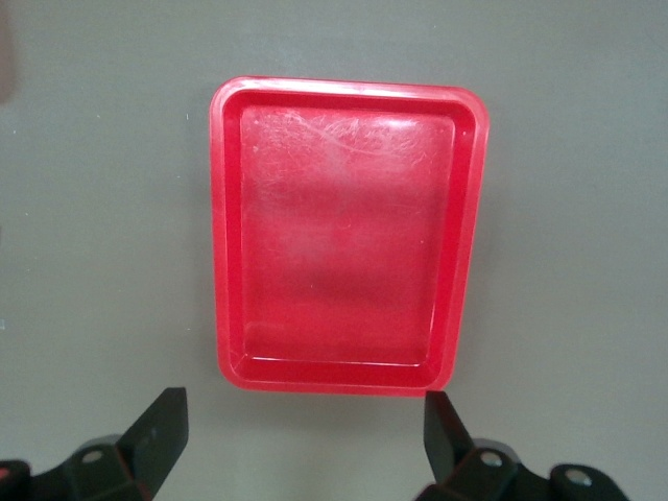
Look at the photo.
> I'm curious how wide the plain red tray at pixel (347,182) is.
0.26 meters
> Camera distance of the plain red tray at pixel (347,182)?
0.42 meters
